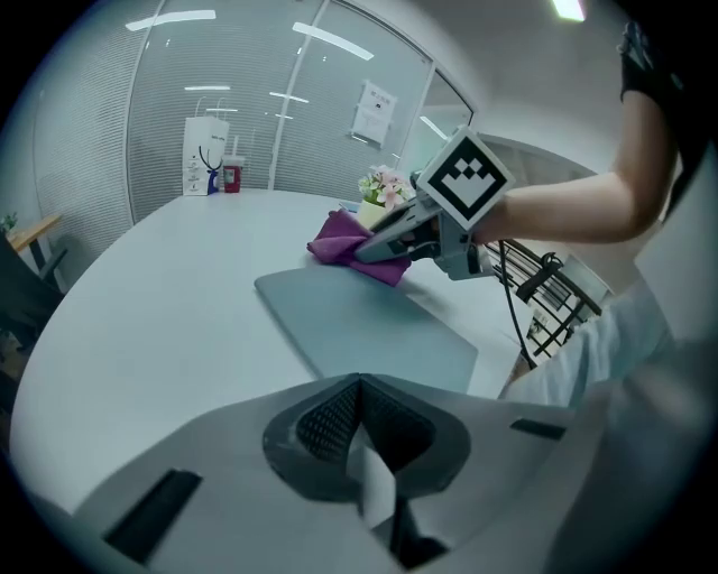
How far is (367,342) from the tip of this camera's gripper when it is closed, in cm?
3.7

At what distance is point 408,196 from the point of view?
16.32 inches

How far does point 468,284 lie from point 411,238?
0.292 meters

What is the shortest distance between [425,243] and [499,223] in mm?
88

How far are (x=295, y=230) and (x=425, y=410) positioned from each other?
364mm

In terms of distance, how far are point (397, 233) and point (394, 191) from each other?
29.3cm

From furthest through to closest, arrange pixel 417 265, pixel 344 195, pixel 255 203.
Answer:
pixel 344 195, pixel 255 203, pixel 417 265

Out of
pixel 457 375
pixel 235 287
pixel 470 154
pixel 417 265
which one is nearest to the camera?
pixel 470 154

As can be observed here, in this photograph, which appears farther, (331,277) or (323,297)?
(331,277)

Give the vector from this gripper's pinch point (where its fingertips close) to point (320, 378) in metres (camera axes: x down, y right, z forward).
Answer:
(0.011, -0.036, 0.002)

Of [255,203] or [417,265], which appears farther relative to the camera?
[255,203]

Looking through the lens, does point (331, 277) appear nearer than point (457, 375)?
No

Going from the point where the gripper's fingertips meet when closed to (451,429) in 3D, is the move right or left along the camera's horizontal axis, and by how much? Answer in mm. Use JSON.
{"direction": "right", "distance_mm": 23}

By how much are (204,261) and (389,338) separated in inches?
9.78

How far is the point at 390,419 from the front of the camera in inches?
2.75

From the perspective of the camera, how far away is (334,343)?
0.446 ft

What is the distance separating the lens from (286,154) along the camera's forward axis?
0.980 m

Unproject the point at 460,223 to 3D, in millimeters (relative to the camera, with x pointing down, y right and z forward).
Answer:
(-60, 92, 134)

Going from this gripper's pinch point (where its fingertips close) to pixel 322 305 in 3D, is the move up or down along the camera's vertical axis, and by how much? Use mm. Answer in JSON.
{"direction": "up", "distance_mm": 37}

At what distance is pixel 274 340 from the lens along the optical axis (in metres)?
0.129

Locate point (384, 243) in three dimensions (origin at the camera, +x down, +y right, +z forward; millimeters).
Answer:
(-54, 30, 194)

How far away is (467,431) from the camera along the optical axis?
0.042m

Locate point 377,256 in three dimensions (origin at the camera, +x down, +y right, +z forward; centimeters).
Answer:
(-4.3, 2.4, 21.4)

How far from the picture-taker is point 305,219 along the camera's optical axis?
1.368 ft

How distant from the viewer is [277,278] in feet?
0.587

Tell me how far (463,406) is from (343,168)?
1.607 meters

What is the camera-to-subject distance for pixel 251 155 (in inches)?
34.40
